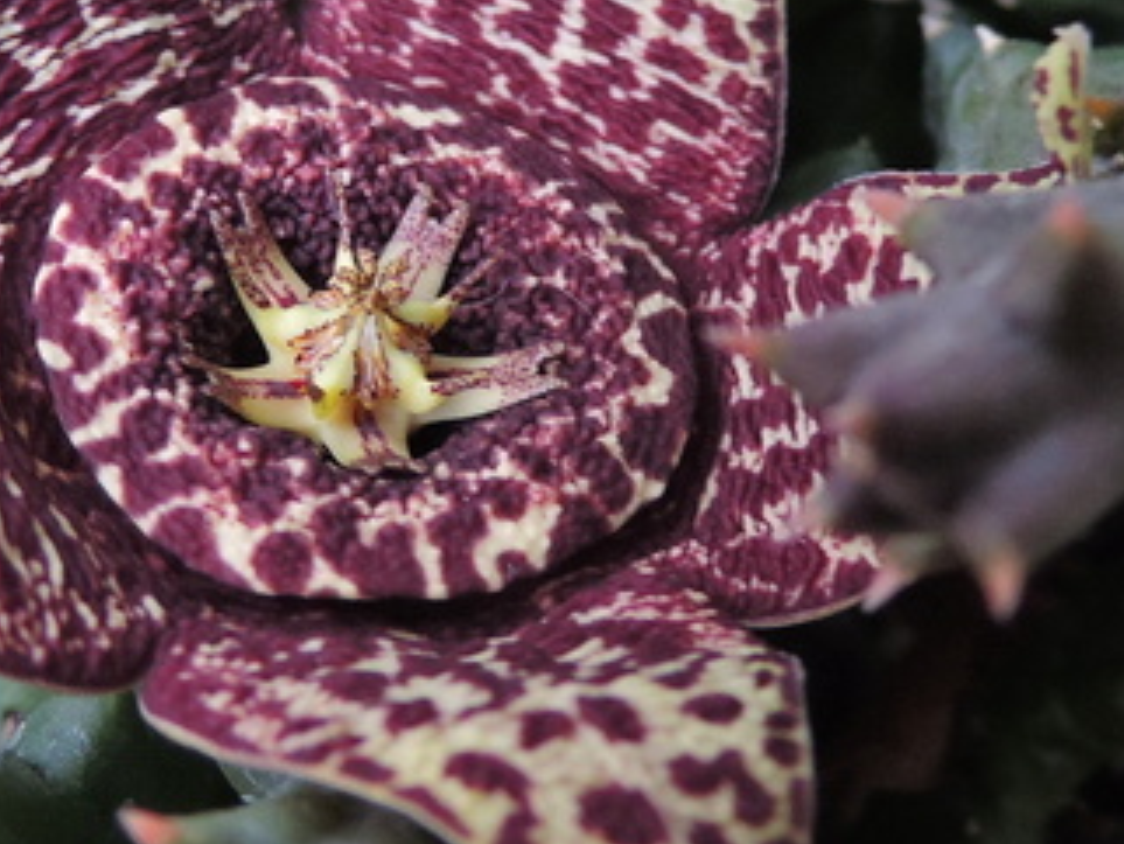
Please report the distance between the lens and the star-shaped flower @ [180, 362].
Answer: roughly 11.0 centimetres
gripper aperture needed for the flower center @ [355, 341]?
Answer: roughly 3.1 centimetres
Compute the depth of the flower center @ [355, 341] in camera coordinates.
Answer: roughly 11.1 centimetres
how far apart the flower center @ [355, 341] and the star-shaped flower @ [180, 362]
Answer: roughly 0.8 centimetres
